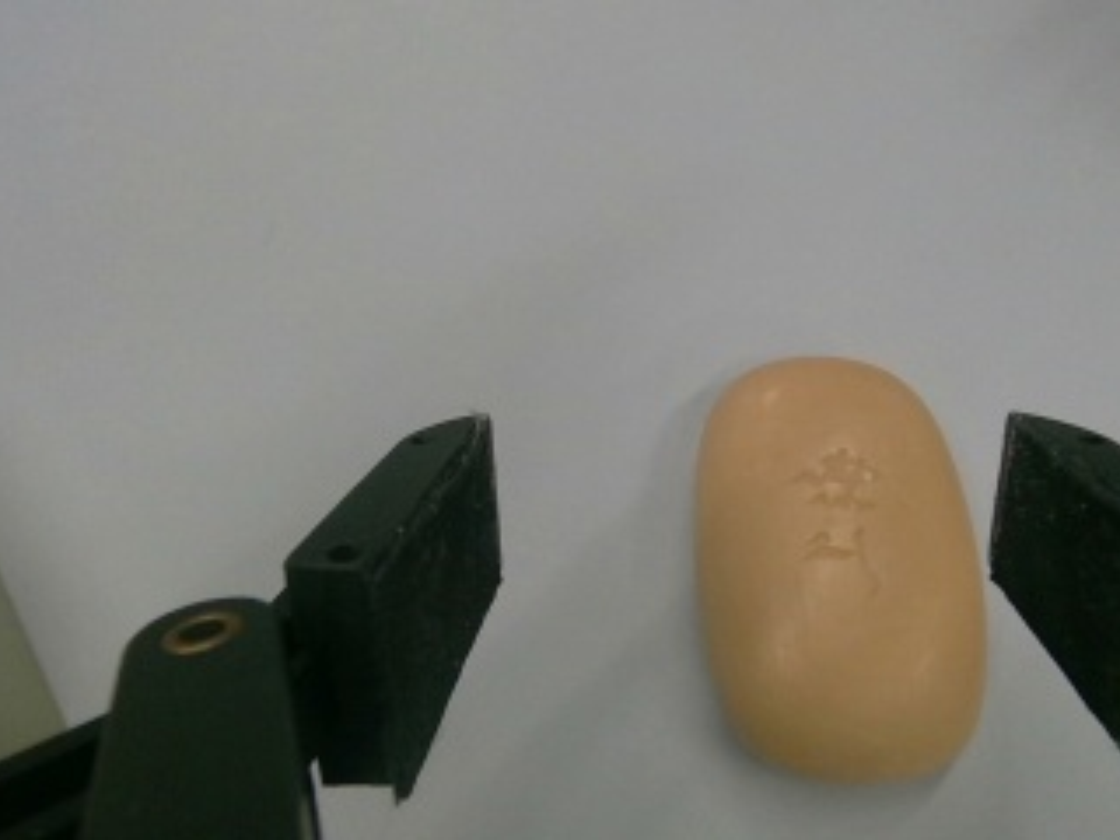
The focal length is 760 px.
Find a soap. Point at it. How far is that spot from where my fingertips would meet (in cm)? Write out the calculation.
Where the fingertips would meet: at (733, 470), depth ≈ 11.4 cm
Soap: at (834, 547), depth ≈ 14.5 cm
Forward = object depth - fingertip depth = 14.5 - 11.4 = 3.1 cm
Right of the fingertips ≈ 2.2 cm
Down from the fingertips ≈ 1.7 cm
Total distance = sqrt(forward^2 + right^2 + down^2) = sqrt(3.1^2 + 2.2^2 + 1.7^2) = 4.2 cm
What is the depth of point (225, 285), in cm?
21.4
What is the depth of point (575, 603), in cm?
16.8
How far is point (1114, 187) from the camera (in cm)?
23.3
